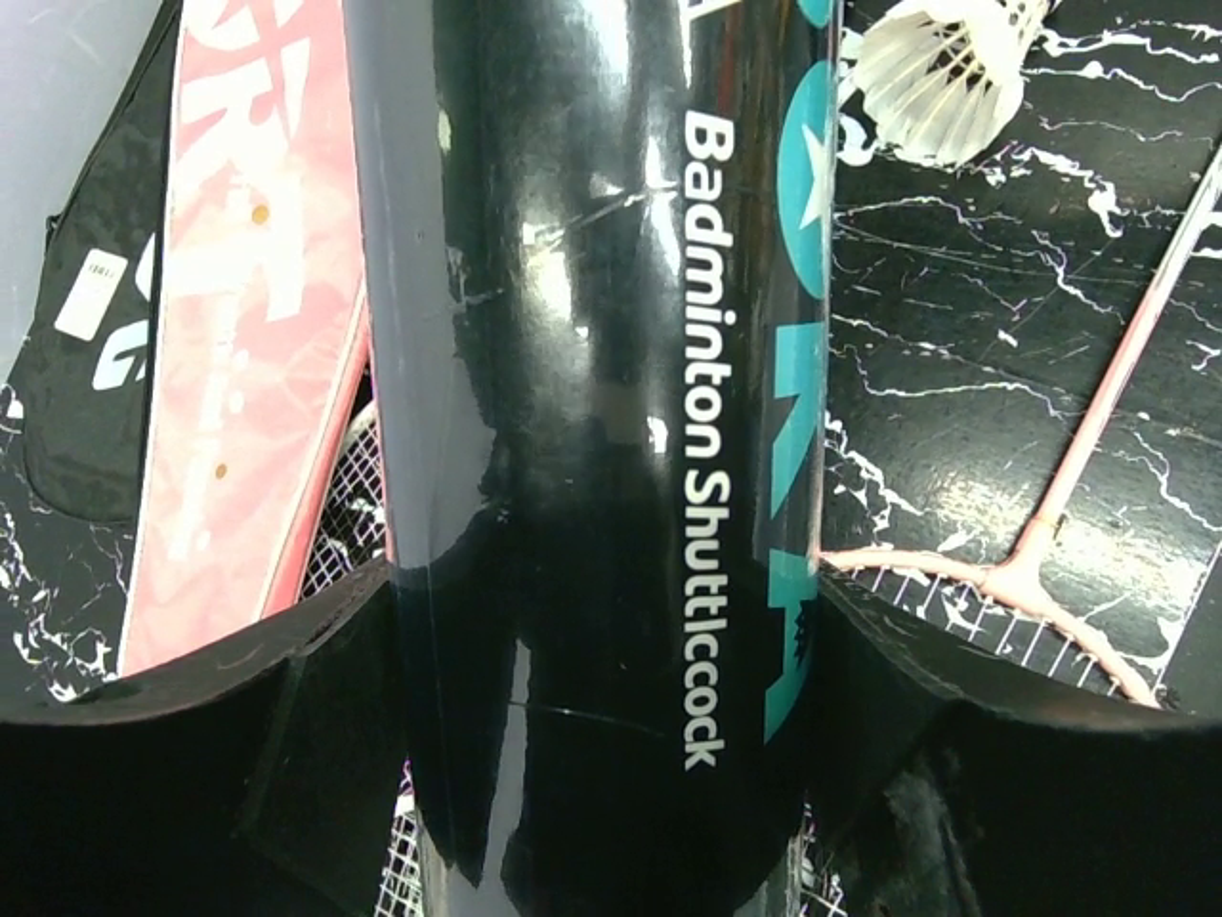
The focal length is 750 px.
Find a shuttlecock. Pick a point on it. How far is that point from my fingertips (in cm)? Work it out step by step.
Where the fingertips would meet: at (604, 562), depth ≈ 14.9 cm
Shuttlecock: at (940, 62), depth ≈ 30.0 cm
Ahead = object depth - fingertip depth = 30.0 - 14.9 = 15.1 cm
Right of the fingertips ≈ 13.5 cm
Down from the fingertips ≈ -18.4 cm
Total distance = √(ahead² + right² + down²) = √(15.1² + 13.5² + (-18.4)²) = 27.4 cm
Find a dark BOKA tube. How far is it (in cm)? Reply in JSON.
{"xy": [600, 281], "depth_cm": 8.1}
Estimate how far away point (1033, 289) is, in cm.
29.1
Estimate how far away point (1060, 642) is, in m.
0.266
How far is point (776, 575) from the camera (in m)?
0.096
